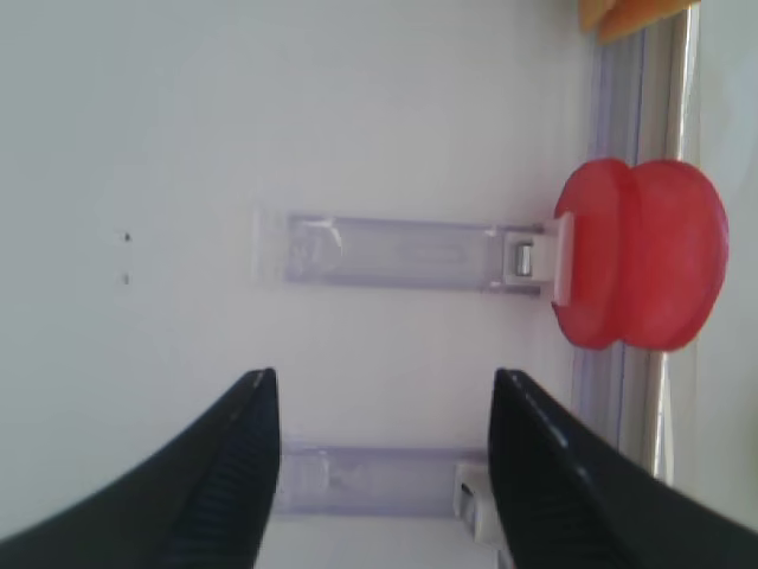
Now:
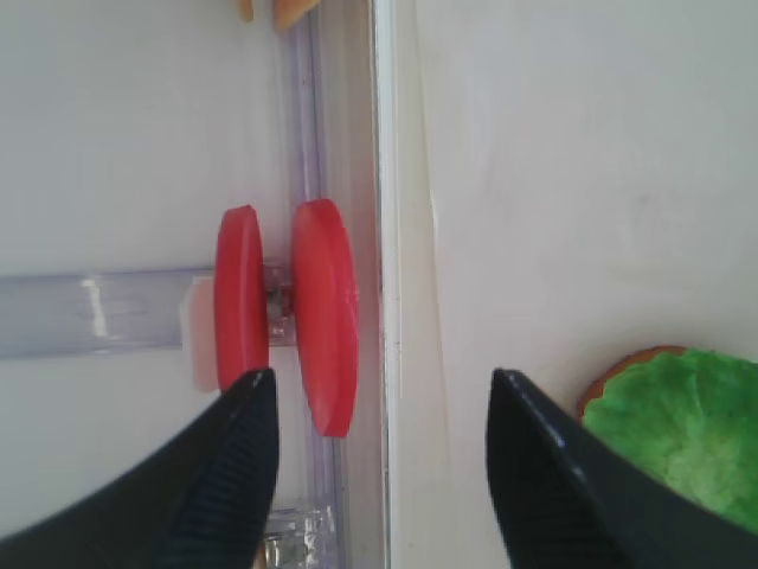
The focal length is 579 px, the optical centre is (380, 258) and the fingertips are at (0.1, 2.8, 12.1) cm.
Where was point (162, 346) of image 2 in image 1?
[472, 290]
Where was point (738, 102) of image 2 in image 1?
out of view
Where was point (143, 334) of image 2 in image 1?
[459, 277]
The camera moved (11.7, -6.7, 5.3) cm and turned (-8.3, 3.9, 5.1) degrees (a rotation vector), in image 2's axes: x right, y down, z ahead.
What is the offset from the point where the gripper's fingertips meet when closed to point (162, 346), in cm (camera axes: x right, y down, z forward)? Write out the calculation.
Match in image 1: (472, 290)
Lens distortion: small
With the camera's turn undone = (472, 290) rotated by (8.3, -3.9, -5.1) degrees = (431, 200)
Disparity in x = 431 - 162 = 269 px
Pixels from centre = 431 - 380 = 51 px
Depth = (focal length * move right - pixels from centre * move ahead) / disparity = (579 * 11.7 - 51 * 5.3) / 269 = (6774.3 - 270.3) / 269 = 6504 / 269 = 24.2 cm
Right of the camera = (x - centre x) * depth / focal length = (162 - 380) * 24.2 / 579 = -9.1 cm
Down from the camera = (y - centre y) * depth / focal length = (346 - 258) * 24.2 / 579 = 3.7 cm
Offset = (right, down, depth) - fingertips = (-9.1, 3.7, 24.2) - (0.1, 2.8, 12.1) = (-9.2, 0.9, 12.1) cm
Between the fingers? no
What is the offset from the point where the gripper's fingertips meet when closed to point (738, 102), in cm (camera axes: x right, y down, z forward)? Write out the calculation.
Match in image 1: out of view, so can't triangulate
Depth by eye ≈ 25.3 cm
Right of the camera ≈ 15.5 cm
Down from the camera ≈ -6.7 cm
Offset = (right, down, depth) - fingertips = (15.5, -6.7, 25.3) - (0.1, 2.8, 12.1) = (15.4, -9.5, 13.2) cm
Between the fingers? no
